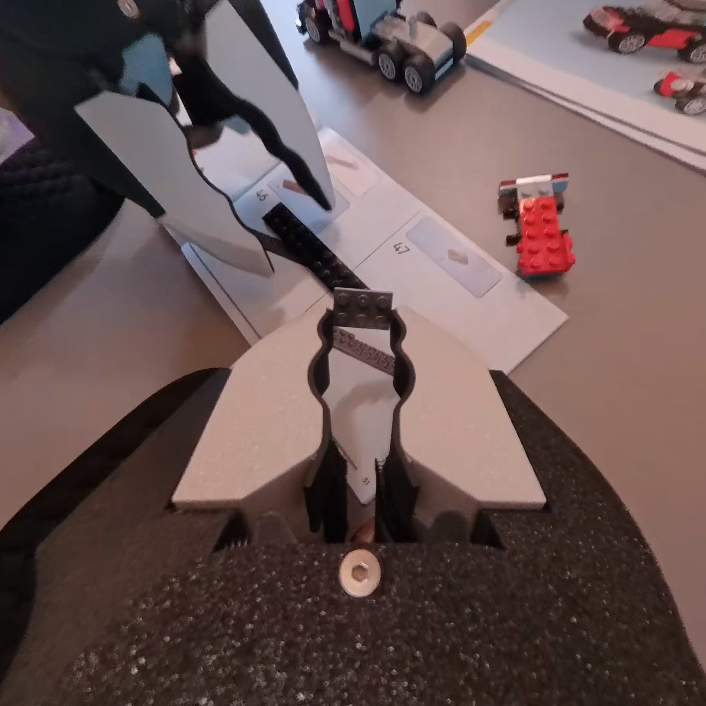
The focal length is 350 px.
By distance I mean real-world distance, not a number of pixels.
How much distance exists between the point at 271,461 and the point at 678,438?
15.5 cm

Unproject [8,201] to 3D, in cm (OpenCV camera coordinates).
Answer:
(-25.8, -11.6, 26.8)

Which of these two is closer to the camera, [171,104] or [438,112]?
[171,104]

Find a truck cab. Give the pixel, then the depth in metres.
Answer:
(378, 24), 0.213 metres

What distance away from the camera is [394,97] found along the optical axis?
0.219m

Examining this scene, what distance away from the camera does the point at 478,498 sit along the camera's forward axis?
0.065 metres

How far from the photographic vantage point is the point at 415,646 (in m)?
0.045

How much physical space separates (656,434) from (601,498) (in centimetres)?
10.2

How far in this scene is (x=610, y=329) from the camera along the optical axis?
148 mm

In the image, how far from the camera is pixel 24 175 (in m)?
0.272

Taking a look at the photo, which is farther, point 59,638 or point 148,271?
point 148,271

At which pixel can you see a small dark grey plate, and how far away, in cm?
(363,308), 14.1 cm

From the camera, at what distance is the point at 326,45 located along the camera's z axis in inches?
9.90

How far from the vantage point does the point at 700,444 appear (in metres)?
0.130

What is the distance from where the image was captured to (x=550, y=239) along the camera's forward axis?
0.156 metres

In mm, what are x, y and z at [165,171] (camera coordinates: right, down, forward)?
(-73, -72, 135)

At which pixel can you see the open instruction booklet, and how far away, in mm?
[446, 276], 176 mm

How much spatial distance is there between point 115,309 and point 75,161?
0.134 metres

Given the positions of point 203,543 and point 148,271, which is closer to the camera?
point 203,543

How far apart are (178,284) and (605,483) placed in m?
0.236
